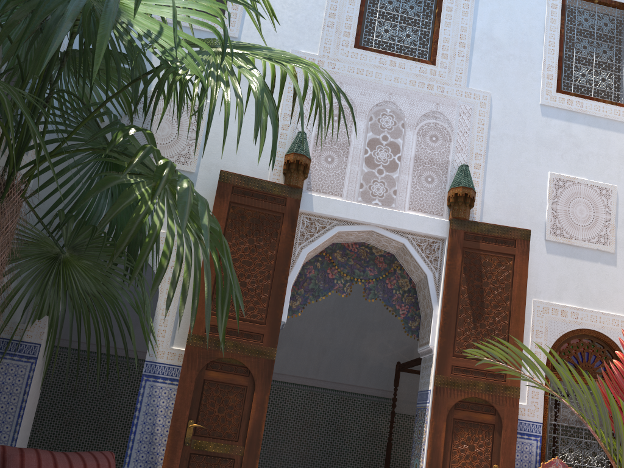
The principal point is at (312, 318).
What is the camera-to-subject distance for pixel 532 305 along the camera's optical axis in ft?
12.6

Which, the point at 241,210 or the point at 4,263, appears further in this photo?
the point at 241,210

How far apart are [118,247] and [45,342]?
100 cm

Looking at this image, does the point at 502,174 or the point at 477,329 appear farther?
the point at 502,174

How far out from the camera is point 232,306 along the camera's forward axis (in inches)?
136

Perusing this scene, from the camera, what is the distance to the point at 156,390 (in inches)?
134

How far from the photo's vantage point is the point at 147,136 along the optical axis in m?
2.22

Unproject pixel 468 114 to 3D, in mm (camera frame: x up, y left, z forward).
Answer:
(1547, -1189, 4059)

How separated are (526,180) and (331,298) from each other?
9.75 ft

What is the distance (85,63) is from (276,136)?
120 centimetres

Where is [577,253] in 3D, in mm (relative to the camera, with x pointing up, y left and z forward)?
(484, -1978, 3969)

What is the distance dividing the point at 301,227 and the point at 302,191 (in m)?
0.26

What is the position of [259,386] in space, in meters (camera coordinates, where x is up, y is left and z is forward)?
(-0.44, 0.33, 3.41)

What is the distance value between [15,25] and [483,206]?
10.1 ft

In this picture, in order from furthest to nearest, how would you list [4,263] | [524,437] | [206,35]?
[206,35]
[524,437]
[4,263]

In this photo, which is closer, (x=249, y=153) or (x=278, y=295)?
(x=278, y=295)

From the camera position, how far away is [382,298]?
400 centimetres

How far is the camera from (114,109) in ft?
12.2

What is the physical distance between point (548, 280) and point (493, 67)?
1731 millimetres

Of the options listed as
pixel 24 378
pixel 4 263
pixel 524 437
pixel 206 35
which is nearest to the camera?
pixel 4 263

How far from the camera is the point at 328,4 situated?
4080 mm

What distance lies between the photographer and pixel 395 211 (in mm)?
3820

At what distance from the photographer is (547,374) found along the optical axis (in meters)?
3.01
